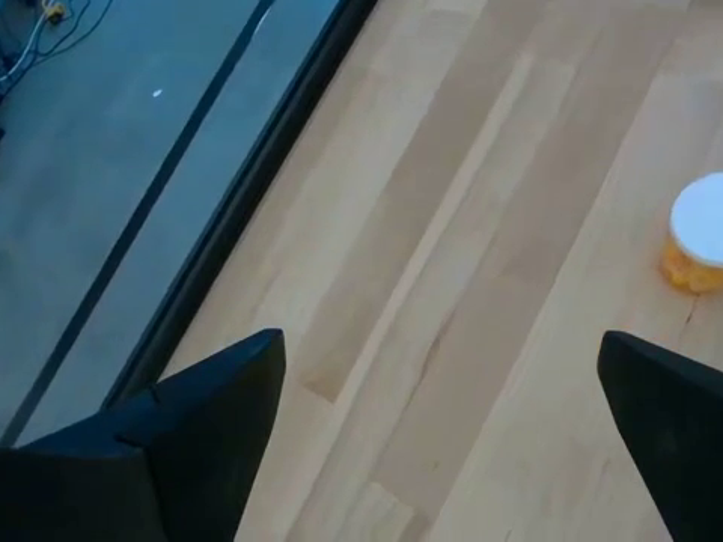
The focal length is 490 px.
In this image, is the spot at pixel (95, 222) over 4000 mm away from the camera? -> no
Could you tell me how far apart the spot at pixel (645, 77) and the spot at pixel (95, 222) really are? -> Approximately 1907 mm.
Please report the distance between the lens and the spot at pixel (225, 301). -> Approximately 395 mm.
